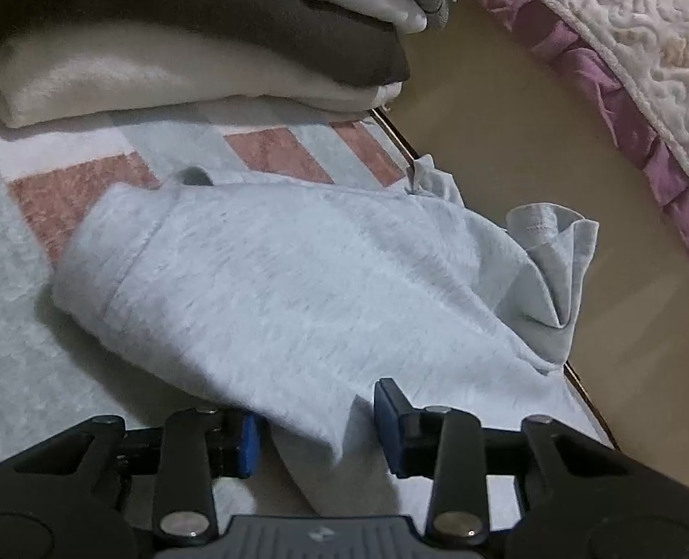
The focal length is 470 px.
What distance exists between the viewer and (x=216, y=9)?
0.604 feet

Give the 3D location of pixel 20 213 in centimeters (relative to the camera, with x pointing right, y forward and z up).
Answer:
(-10.8, 12.8, 2.3)

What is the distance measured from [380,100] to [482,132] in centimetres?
12.3

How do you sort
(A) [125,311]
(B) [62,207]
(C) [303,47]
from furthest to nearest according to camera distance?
(C) [303,47]
(B) [62,207]
(A) [125,311]

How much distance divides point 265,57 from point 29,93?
13.5cm

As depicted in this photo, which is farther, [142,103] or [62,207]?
[142,103]

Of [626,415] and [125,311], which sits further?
[626,415]

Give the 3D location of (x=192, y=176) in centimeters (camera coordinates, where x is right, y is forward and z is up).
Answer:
(-6.8, 20.2, 4.7)

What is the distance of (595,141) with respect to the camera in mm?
403

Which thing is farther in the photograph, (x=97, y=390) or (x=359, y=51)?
(x=359, y=51)

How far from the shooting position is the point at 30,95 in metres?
0.138

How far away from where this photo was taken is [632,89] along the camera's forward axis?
1.184ft

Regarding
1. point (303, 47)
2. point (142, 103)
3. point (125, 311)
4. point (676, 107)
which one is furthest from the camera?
point (676, 107)

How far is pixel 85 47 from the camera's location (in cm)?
14.7

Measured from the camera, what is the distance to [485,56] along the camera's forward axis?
423mm

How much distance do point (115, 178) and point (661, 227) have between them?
474 millimetres

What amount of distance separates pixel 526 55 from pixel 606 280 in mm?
243

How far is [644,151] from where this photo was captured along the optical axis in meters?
0.378

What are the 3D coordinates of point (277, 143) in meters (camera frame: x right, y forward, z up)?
(-0.040, 0.279, 0.084)

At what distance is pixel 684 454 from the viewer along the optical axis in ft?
1.424

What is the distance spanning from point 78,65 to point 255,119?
0.445 ft

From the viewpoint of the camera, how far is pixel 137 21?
0.515ft

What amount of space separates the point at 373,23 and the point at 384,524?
31.9cm
